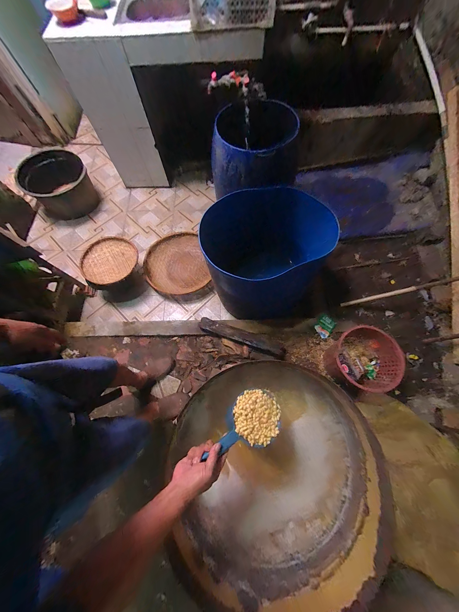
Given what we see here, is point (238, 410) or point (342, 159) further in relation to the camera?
point (342, 159)

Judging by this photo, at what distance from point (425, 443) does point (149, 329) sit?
152.1cm

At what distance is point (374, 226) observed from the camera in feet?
4.58

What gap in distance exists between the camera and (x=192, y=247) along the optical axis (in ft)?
5.57

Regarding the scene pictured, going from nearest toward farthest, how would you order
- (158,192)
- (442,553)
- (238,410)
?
(238,410) → (442,553) → (158,192)

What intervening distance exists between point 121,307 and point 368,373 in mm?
1607

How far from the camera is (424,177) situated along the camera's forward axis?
1.43 m

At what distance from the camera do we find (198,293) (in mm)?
1510

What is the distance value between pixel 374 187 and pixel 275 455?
1744 millimetres

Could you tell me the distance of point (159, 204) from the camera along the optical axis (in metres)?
1.87

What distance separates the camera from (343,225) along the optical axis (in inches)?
55.27

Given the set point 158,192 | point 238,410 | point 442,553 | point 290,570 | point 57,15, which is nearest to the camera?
point 238,410

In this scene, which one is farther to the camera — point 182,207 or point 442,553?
point 182,207

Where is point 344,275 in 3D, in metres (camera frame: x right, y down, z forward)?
(0.753, -0.197, 1.367)

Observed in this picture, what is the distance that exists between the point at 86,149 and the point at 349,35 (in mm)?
2280

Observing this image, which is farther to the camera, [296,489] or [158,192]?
[158,192]

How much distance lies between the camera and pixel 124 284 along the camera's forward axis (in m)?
1.59

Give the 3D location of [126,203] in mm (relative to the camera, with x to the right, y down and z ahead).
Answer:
(-940, -935, 1913)

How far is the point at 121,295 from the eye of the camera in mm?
1567

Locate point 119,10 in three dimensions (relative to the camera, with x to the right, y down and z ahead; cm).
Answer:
(-65.6, -176.3, 124.6)

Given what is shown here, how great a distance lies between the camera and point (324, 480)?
68.8 cm

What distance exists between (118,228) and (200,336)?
122.5 centimetres

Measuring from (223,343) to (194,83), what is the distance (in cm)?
158.1
